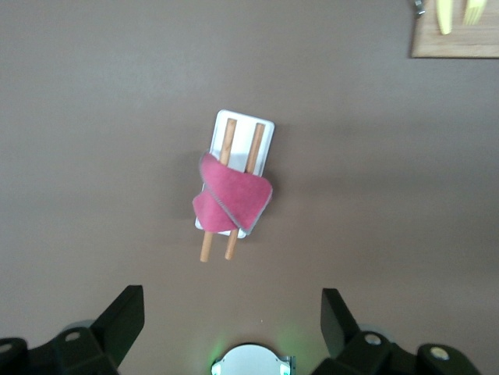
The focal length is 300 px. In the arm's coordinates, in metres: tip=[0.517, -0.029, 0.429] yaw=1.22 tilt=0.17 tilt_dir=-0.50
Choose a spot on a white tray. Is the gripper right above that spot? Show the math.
White tray: pixel (246, 123)
Going straight down, the gripper lands at: (250, 178)
Offset right in the image ≈ -0.009 m
Offset up in the image ≈ 0.081 m
Image right, in the arm's axes = (cos(yaw), sin(yaw)) = (cos(1.22), sin(1.22)) = (0.344, 0.939)
Image up, in the arm's axes = (-sin(yaw), cos(yaw)) = (-0.939, 0.344)
Move = offset right × image right + offset up × image up = -0.009 × (0.344, 0.939) + 0.081 × (-0.939, 0.344) = (-0.079, 0.019) m
Target = tip + move = (0.517, -0.029) + (-0.079, 0.019) = (0.438, -0.010) m
Distance to move = √((-0.079)² + 0.019²) = 0.081 m
Lined up (within 0.02 m)? 0.081 ≥ 0.02, so no
